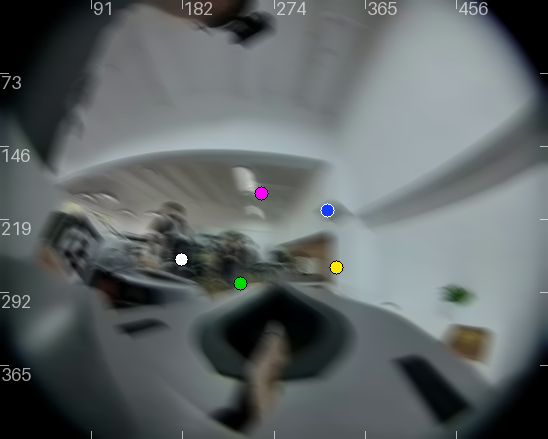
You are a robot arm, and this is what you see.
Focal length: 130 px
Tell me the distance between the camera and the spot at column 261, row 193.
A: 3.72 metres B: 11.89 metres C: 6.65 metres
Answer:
A
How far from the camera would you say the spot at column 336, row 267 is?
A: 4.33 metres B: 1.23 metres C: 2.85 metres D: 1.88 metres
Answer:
B
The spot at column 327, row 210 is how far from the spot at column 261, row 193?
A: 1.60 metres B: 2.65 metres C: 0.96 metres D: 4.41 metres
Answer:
B
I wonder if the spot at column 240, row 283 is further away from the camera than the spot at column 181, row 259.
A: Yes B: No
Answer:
A
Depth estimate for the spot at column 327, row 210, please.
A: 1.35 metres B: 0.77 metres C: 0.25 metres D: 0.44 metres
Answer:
A
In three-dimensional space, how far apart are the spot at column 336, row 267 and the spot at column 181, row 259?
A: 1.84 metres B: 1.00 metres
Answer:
A
